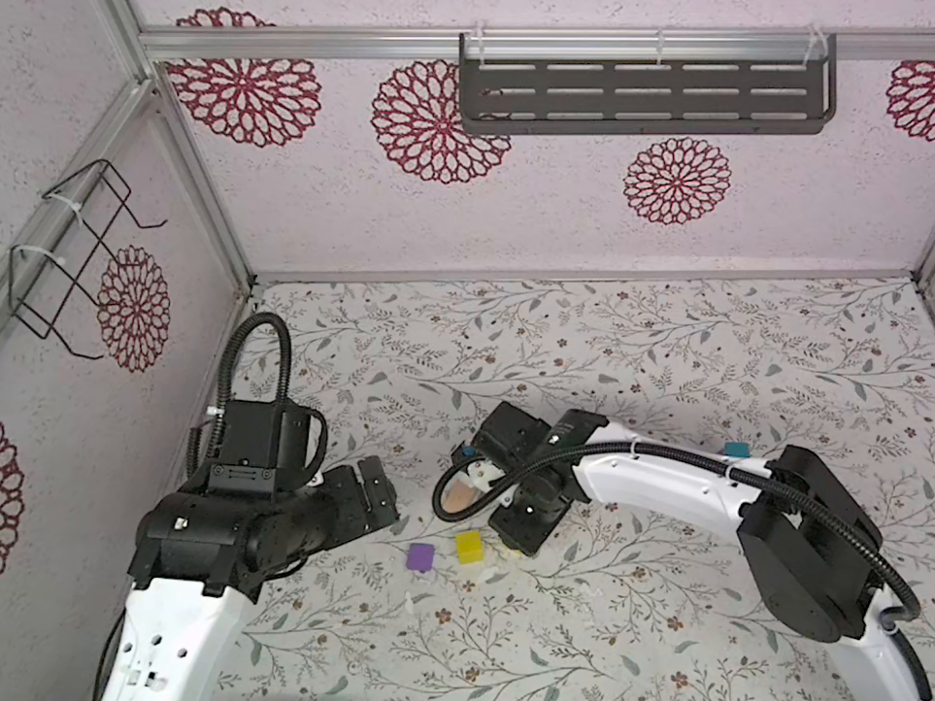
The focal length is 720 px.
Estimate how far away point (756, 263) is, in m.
1.272
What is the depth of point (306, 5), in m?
0.920
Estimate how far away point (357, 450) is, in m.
1.023
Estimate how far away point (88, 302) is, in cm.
80.1
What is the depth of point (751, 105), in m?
0.954
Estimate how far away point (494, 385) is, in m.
1.097
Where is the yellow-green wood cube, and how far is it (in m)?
(471, 549), 0.919 m
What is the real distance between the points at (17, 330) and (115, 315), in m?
0.225
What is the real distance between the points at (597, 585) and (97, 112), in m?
0.854
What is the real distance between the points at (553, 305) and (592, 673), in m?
0.584
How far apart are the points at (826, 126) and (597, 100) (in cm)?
30.1
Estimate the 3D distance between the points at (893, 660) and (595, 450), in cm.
29.7
